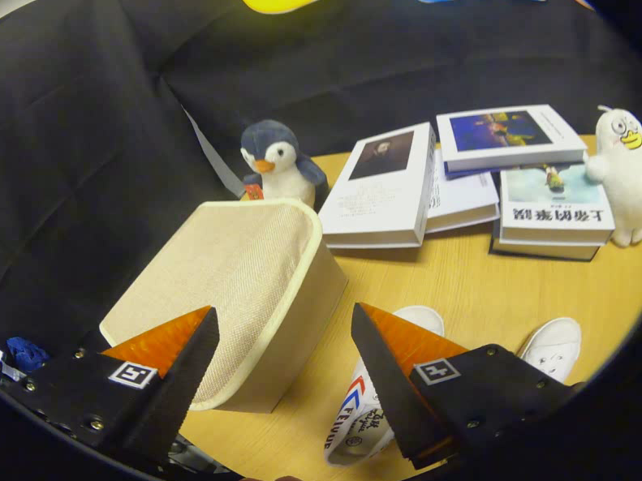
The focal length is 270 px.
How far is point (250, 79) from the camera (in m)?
0.687
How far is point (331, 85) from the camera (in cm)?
59.0
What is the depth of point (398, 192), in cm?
32.4
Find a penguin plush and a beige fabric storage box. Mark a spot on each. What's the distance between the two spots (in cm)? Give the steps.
Penguin plush: pixel (287, 175), depth ≈ 46.2 cm
Beige fabric storage box: pixel (243, 262), depth ≈ 24.9 cm
Offset across the image ≈ 13.0 cm
Depth offset = 46.2 - 24.9 = 21.3 cm
Straight-line distance = √(offset across the image² + depth offset²) = √(13.0² + 21.3²) = 25.0 cm
